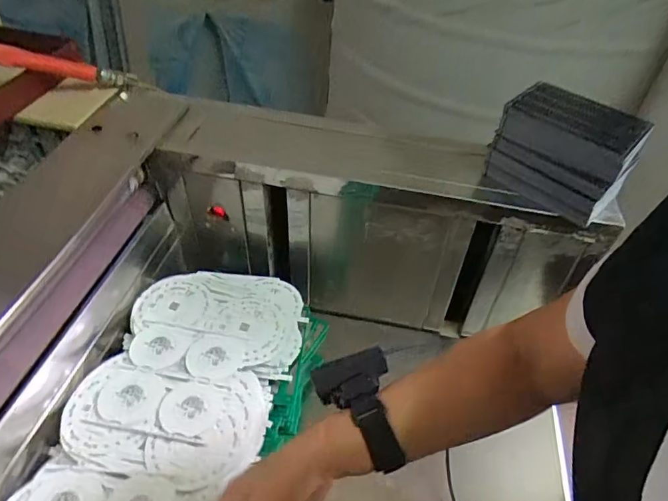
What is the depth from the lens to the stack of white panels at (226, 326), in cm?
62.4
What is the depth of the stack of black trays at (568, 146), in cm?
57.1
